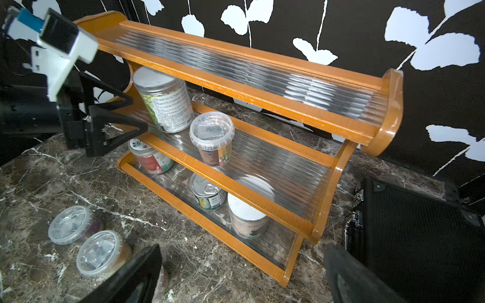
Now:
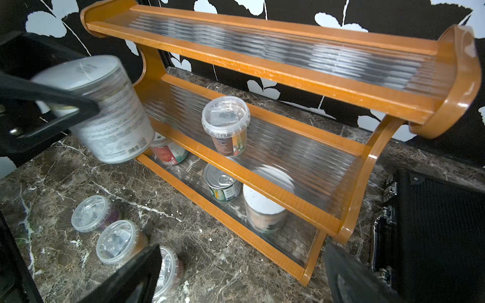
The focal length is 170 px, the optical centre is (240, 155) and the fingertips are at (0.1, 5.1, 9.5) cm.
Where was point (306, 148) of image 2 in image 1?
[285, 160]
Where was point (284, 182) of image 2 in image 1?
[265, 191]
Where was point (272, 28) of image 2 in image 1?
[254, 55]
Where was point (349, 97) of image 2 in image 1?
[313, 122]
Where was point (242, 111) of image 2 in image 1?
[227, 126]
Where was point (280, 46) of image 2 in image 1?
[260, 73]
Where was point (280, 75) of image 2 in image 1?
[260, 101]
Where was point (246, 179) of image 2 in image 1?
[231, 189]
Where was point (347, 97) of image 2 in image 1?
[312, 122]
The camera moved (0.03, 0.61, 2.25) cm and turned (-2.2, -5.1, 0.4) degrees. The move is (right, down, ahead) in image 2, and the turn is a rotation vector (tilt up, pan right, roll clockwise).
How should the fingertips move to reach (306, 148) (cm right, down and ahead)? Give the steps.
Same point in image 1: (285, 160)
Lens distortion: small
Corrected for the turn = (285, 160) rotated by (2.2, 5.1, -0.4) degrees = (302, 153)
Parallax in y = 153 - 148 = 5 px, too small to triangulate
Depth ≈ 27.8 cm
Right of the camera = (x - centre x) · depth / focal length = (306 - 240) · 27.8 / 170 = 10.8 cm
Down from the camera = (y - centre y) · depth / focal length = (148 - 155) · 27.8 / 170 = -1.1 cm
From the fingertips = (right, down, depth) - fingertips = (10.8, -1.1, 27.8) - (0.1, 5.1, 9.5) = (10.7, -6.2, 18.3) cm
Would closing now pinch that exact spot? no
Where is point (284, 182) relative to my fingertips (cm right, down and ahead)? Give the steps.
Same point in image 1: (265, 191)
Lens distortion: small
Corrected for the turn = (265, 191) rotated by (2.2, 5.1, -0.4) degrees = (281, 185)
Parallax in x = 281 - 284 = -3 px, too small to triangulate
Depth ≈ 25.4 cm
Right of the camera ≈ 6.6 cm
Down from the camera ≈ 3.8 cm
From the fingertips = (right, down, depth) - fingertips = (6.6, 3.8, 25.4) - (0.1, 5.1, 9.5) = (6.5, -1.3, 15.9) cm
Would closing now pinch that exact spot? no
